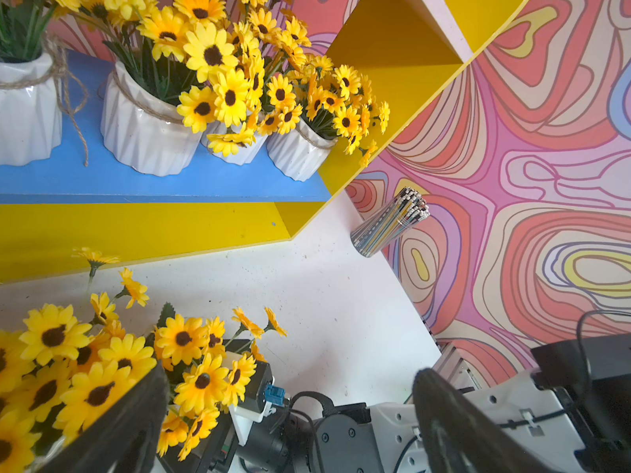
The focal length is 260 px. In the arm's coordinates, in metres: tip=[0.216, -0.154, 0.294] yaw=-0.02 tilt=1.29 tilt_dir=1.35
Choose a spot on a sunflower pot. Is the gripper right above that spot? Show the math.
Sunflower pot: at (149, 140)
Where the gripper would land: (129, 455)
Error right in the picture: about -0.094 m, ignoring height (the point only appears right of the landing spot because of the viewpoint)
Error up in the picture: about 0.199 m
Picture right, in the arm's axes = (cos(yaw), sin(yaw)) = (cos(-0.02), sin(-0.02)) = (1.000, -0.020)
Picture up, in the arm's axes = (-sin(yaw), cos(yaw)) = (0.020, 1.000)
Move = error right * picture right + error up * picture up = -0.094 * (1.000, -0.020) + 0.199 * (0.020, 1.000) = (-0.090, 0.201) m
Goal = tip + move = (0.216, -0.154) + (-0.090, 0.201) = (0.126, 0.047) m
Length of the move = sqrt((-0.090)^2 + 0.201^2) = 0.220 m
Lined up (within 0.02 m)? 0.220 >= 0.02, so no
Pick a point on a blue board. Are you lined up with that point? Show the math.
Blue board: at (55, 179)
Where the gripper would land: (129, 455)
Error right in the picture: about -0.143 m
Error up in the picture: about 0.152 m
Picture right, in the arm's axes = (cos(yaw), sin(yaw)) = (cos(-0.02), sin(-0.02)) = (1.000, -0.020)
Picture up, in the arm's axes = (-sin(yaw), cos(yaw)) = (0.020, 1.000)
Move = error right * picture right + error up * picture up = -0.143 * (1.000, -0.020) + 0.152 * (0.020, 1.000) = (-0.140, 0.155) m
Goal = tip + move = (0.216, -0.154) + (-0.140, 0.155) = (0.076, 0.001) m
Length of the move = sqrt((-0.140)^2 + 0.155^2) = 0.209 m
Lined up (within 0.02 m)? 0.209 >= 0.02, so no
